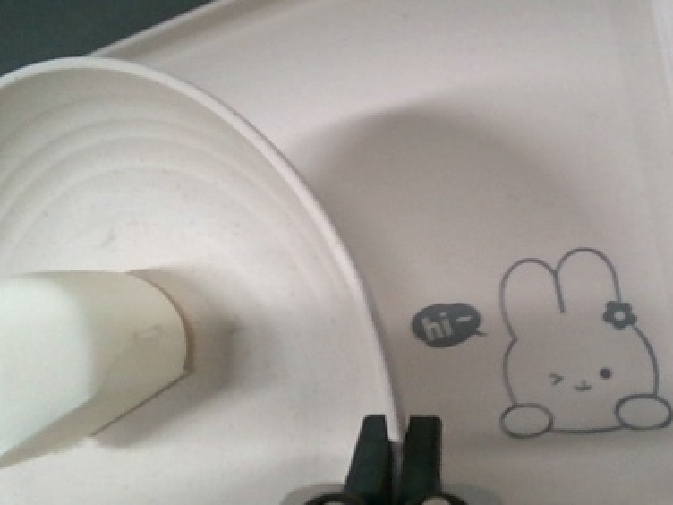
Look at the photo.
Has the spot at x=113, y=81 got more than 0.08 m of space between it and the camera? Yes.
Is the spot at x=430, y=2 less than 0.53 m away from where the picture was taken? Yes.
Find a bun and give the pixel. x=52, y=364
The tray near x=625, y=113 closer than the spot at x=364, y=17? Yes.
